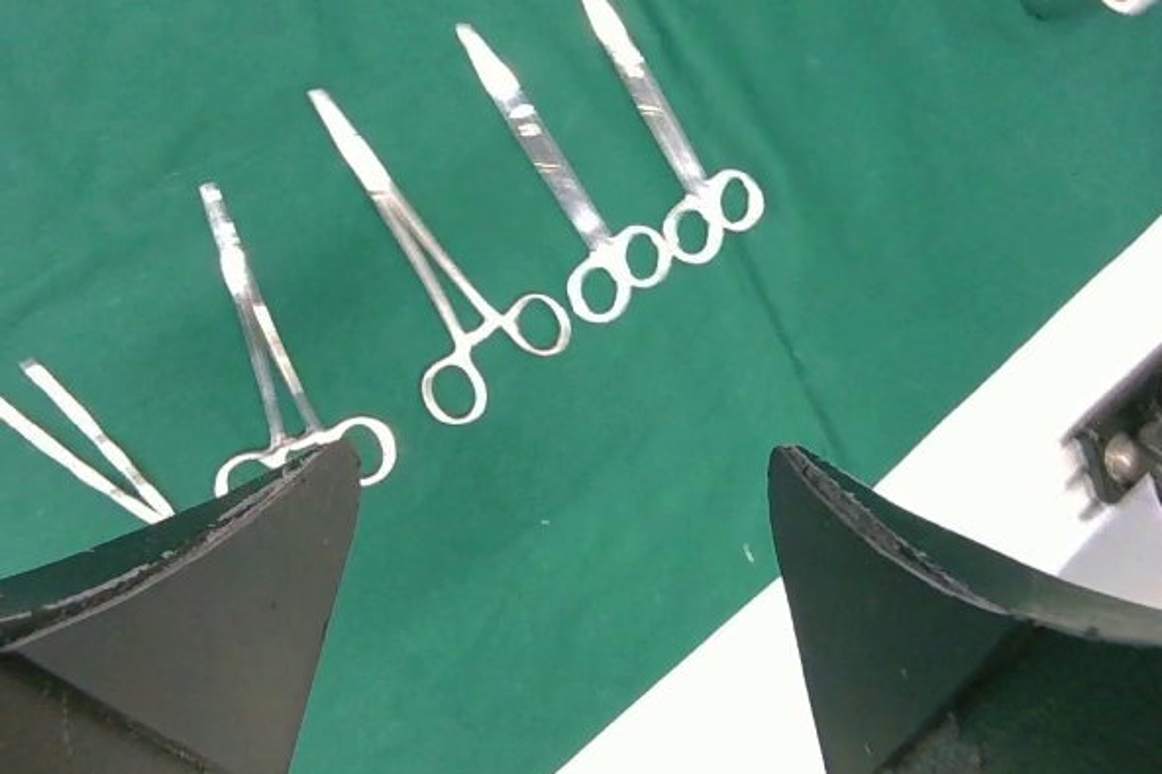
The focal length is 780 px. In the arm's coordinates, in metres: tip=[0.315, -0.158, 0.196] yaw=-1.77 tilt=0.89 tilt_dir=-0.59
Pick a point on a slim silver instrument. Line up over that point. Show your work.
Slim silver instrument: pixel (264, 340)
Spot straight below the gripper: (397, 375)
Error right in the picture ≈ -0.050 m
Error up in the picture ≈ 0.014 m
Picture right, in the arm's axes = (cos(yaw), sin(yaw)) = (cos(-1.77), sin(-1.77)) = (-0.198, -0.980)
Picture up, in the arm's axes = (-sin(yaw), cos(yaw)) = (0.980, -0.198)
Move = error right × picture right + error up × picture up = -0.050 × (-0.198, -0.980) + 0.014 × (0.980, -0.198) = (0.024, 0.046) m
New position = tip + move = (0.315, -0.158) + (0.024, 0.046) = (0.339, -0.112) m
Length of the move = √(0.024² + 0.046²) = 0.052 m
Lined up before moving (within 0.02 m)? 0.052 ≥ 0.02, so no
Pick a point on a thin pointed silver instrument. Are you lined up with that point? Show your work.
Thin pointed silver instrument: pixel (607, 248)
Spot straight below the gripper: (397, 375)
Error right in the picture ≈ 0.093 m
Error up in the picture ≈ 0.054 m
Picture right, in the arm's axes = (cos(yaw), sin(yaw)) = (cos(-1.77), sin(-1.77)) = (-0.198, -0.980)
Picture up, in the arm's axes = (-sin(yaw), cos(yaw)) = (0.980, -0.198)
Move = error right × picture right + error up × picture up = 0.093 × (-0.198, -0.980) + 0.054 × (0.980, -0.198) = (0.035, -0.102) m
New position = tip + move = (0.315, -0.158) + (0.035, -0.102) = (0.350, -0.260) m
Length of the move = √(0.035² + (-0.102)²) = 0.108 m
Lined up (within 0.02 m)? 0.108 ≥ 0.02, so no
